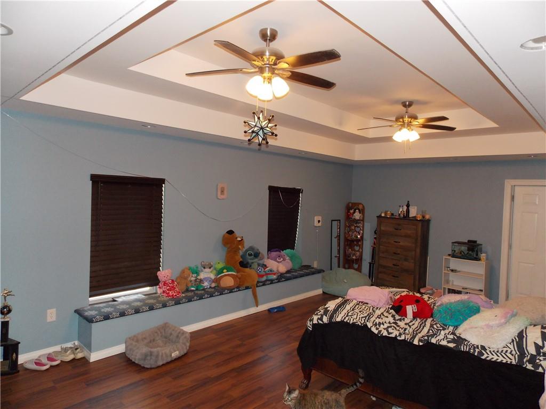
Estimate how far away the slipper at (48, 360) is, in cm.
358.3
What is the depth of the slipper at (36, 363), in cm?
349.8
